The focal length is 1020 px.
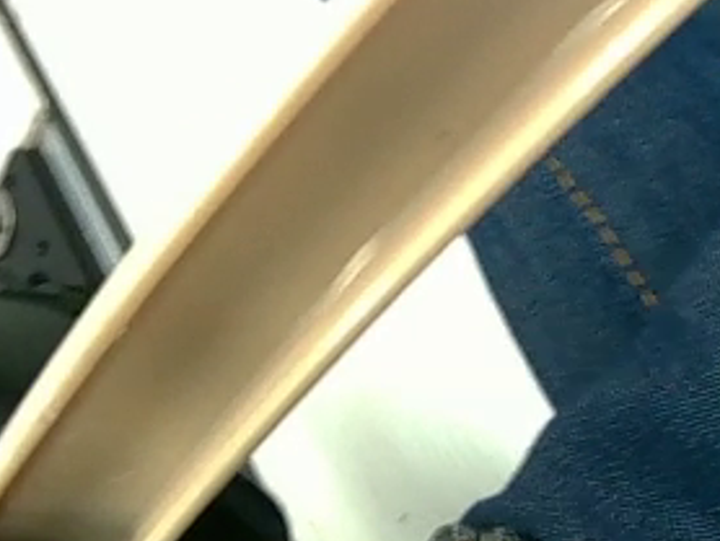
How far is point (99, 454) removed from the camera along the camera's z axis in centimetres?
8.6

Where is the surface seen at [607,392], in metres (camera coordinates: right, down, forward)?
(0.036, 0.017, 0.143)

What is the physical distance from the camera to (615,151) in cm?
18.7

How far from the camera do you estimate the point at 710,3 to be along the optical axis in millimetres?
199

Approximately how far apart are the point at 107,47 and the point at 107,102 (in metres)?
0.020

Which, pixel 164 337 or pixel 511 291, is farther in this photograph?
pixel 511 291

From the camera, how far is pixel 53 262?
41.1cm

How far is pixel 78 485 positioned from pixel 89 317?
16 millimetres

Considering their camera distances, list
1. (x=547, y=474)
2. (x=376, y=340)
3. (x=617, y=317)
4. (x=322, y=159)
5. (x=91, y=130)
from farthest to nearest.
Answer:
(x=91, y=130)
(x=376, y=340)
(x=617, y=317)
(x=547, y=474)
(x=322, y=159)

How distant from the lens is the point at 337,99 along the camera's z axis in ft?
0.229

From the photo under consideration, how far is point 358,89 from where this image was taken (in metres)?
0.070

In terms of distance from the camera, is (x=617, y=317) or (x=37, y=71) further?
(x=37, y=71)

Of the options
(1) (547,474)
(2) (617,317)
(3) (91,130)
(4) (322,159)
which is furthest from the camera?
(3) (91,130)

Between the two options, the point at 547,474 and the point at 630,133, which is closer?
the point at 547,474

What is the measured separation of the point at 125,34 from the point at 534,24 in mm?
347

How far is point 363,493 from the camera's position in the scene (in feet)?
0.925

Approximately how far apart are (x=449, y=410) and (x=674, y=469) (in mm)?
133

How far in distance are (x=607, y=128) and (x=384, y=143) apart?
4.96 inches

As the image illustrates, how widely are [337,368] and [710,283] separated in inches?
6.65

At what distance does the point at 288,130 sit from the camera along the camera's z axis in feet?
0.232

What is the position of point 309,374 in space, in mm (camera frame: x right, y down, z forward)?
(-4, 8, 83)

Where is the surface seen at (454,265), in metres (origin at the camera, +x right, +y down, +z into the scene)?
(0.025, -0.001, 0.265)

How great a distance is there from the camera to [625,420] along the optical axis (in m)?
0.138
